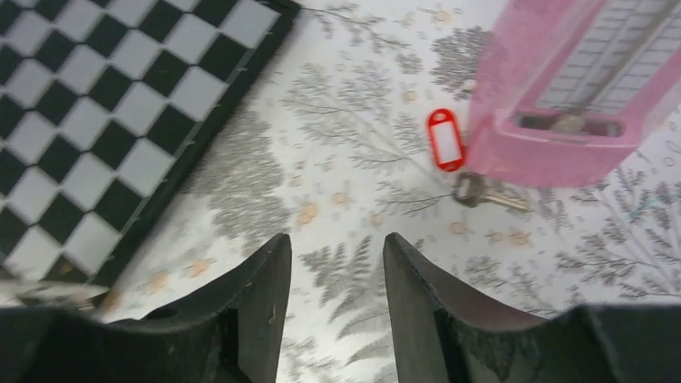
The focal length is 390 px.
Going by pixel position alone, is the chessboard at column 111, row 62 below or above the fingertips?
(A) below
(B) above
B
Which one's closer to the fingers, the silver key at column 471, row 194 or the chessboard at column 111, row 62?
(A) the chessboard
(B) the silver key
B
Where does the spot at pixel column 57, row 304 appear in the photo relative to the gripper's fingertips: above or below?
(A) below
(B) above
A
